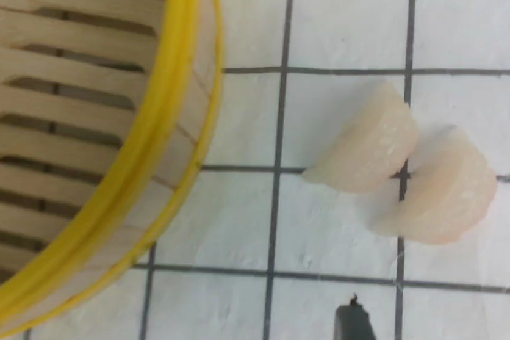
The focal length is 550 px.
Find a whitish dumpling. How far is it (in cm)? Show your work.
Location: (366, 156)
Endpoints: (336, 188), (408, 106)
Size in the image = sqrt((408 - 336)^2 + (188 - 106)^2) = 109 px
Actual size ≈ 4.4 cm
Distance from the camera = focal length * actual size / size in the image = 550 * 4.4 / 109 = 22.2 cm
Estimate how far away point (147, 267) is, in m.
0.229
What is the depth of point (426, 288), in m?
0.211
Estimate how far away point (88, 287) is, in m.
0.216
